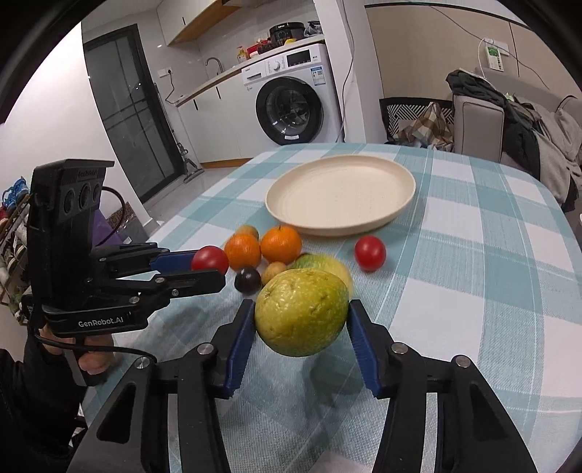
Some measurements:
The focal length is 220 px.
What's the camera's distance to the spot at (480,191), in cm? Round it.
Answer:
Around 23 centimeters
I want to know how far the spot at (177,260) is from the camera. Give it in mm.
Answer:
Around 156 millimeters
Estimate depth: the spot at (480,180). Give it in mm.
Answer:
Around 252 millimeters
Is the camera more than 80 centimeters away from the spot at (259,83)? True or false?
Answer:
True
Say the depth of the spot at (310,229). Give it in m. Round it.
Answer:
Around 0.21 meters
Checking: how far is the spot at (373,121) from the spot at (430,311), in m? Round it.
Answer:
Around 1.34 meters
